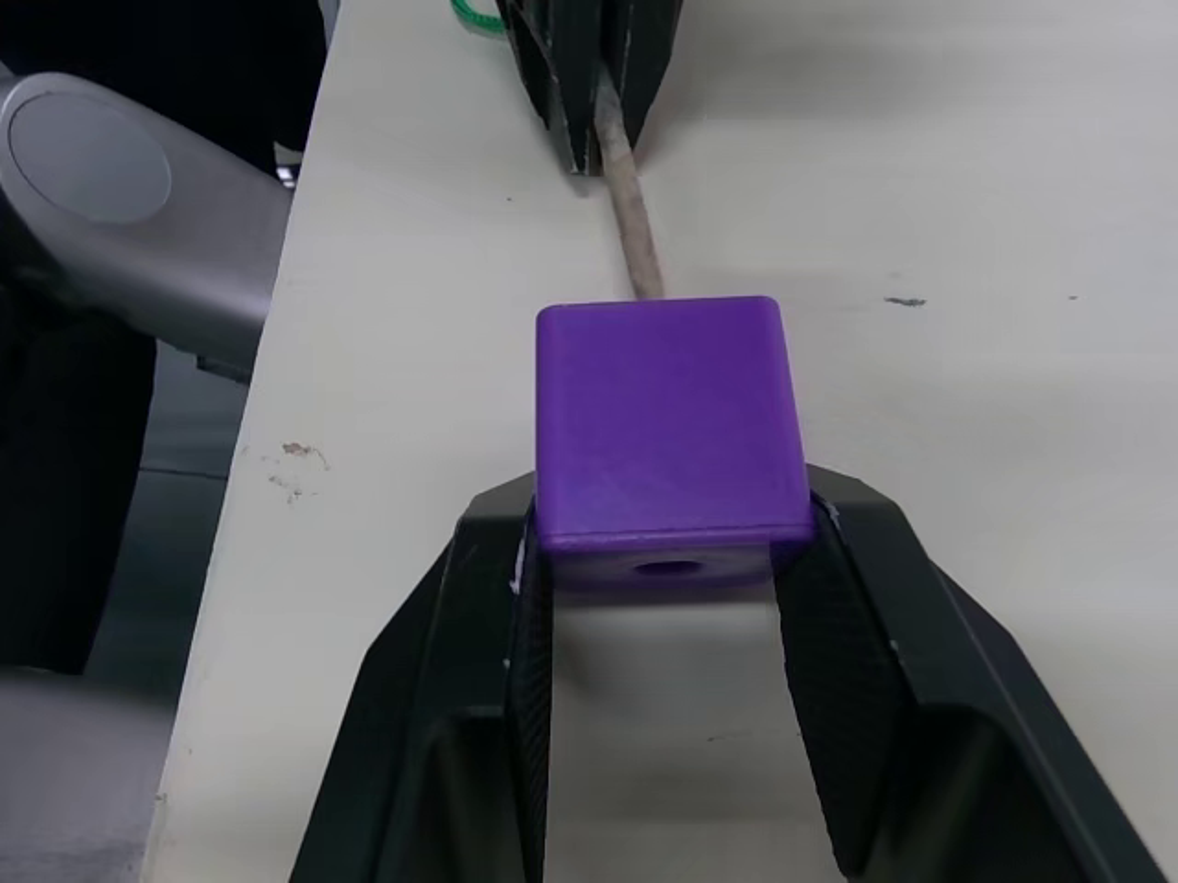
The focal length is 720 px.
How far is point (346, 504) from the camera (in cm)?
10.3
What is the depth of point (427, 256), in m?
0.120
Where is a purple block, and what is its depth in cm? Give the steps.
Location: (667, 424)
Edges: (536, 454), (801, 439)
Apparent size = √((801 - 536)² + (454 - 439)²) = 265 px
Actual size ≈ 2.8 cm
Distance from the camera = focal length × actual size / apparent size = 720 × 2.8 / 265 = 7.6 cm
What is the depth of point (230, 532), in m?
0.101
